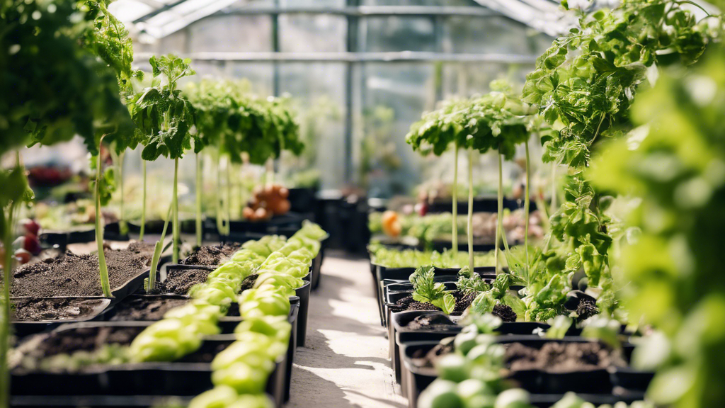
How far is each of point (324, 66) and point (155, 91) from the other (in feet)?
16.7

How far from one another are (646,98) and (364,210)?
18.1ft

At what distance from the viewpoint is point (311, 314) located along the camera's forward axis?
3.46 meters

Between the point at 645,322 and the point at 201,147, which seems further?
the point at 201,147

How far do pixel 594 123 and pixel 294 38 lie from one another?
5747 mm

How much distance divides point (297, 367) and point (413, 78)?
5338mm

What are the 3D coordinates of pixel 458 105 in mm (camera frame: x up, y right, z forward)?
(528, 513, 2820)

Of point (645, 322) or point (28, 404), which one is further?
point (645, 322)

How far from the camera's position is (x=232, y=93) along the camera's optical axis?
12.2ft

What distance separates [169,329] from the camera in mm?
1524

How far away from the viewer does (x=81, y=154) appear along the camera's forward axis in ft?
20.6

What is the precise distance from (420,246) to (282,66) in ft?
13.1

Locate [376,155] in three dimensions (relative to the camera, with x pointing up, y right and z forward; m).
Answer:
(0.67, 0.19, 7.23)

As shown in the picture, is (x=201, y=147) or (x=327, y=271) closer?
(x=201, y=147)

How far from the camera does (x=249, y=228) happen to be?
4.32m

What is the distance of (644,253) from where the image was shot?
2.97ft

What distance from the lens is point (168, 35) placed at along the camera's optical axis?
696 centimetres

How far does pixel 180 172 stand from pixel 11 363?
6.23 meters

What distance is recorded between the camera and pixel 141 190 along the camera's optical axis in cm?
531

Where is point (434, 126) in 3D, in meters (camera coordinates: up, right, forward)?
(0.40, 0.37, 2.69)

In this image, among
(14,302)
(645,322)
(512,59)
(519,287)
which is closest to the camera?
(645,322)

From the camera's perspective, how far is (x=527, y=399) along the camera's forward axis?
1.41 meters

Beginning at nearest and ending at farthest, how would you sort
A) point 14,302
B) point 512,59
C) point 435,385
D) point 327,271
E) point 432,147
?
point 435,385, point 14,302, point 432,147, point 327,271, point 512,59
